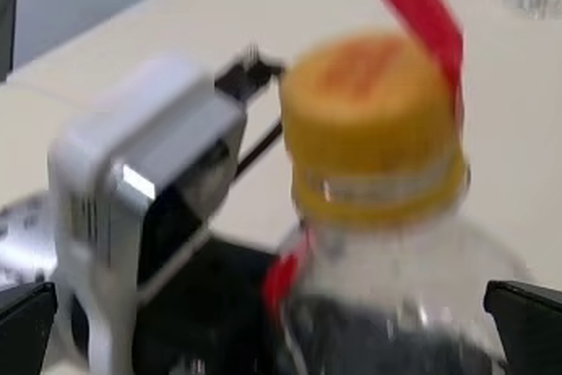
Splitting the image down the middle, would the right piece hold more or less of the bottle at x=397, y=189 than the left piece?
More.
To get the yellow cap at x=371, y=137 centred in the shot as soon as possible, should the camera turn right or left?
Right.
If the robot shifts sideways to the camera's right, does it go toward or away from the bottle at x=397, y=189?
Toward.
